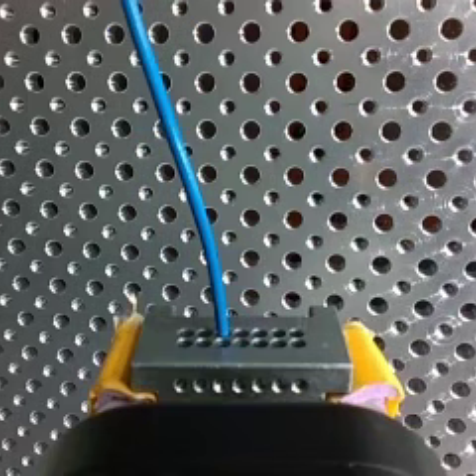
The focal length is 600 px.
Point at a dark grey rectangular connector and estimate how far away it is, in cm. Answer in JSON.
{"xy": [280, 361], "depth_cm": 10.8}
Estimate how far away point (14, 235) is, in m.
0.303
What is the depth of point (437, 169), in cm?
25.7
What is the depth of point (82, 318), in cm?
31.1
